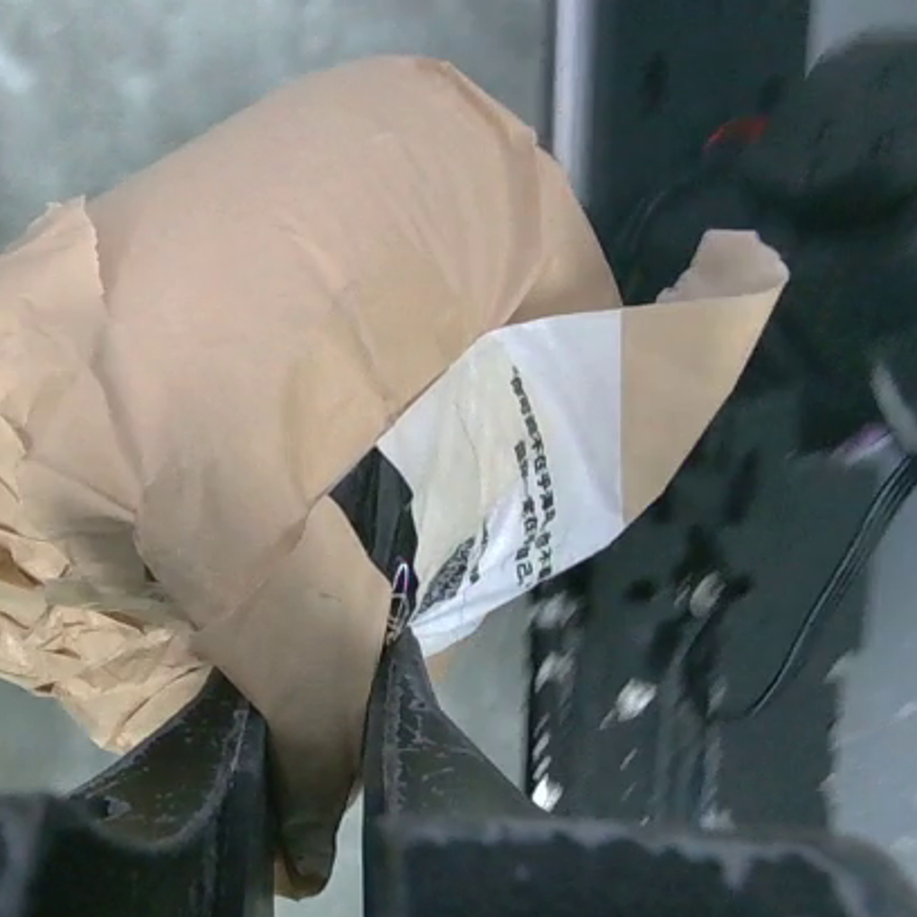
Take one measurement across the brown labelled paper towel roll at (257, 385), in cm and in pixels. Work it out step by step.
Actual size ≈ 12.2 cm
Edge pixels: (32, 691), (478, 87)
Size in pixels = √((478 − 32)² + (691 − 87)²) = 751 px
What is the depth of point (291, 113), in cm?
14.1
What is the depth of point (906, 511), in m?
0.298
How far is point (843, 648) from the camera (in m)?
0.297
